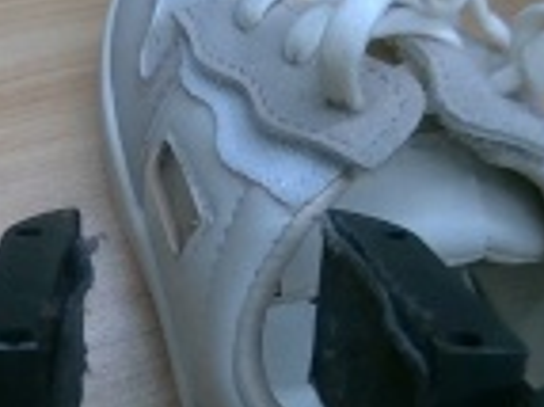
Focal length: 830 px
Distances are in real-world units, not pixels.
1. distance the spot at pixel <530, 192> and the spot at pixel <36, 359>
about 8.7 centimeters
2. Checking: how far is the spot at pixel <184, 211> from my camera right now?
about 13.4 centimeters
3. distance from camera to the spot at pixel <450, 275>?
about 9.0 centimeters
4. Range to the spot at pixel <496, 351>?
about 7.7 centimeters
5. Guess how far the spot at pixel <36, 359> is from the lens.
about 7.2 centimeters
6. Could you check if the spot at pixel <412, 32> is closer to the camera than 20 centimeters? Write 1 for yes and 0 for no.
1
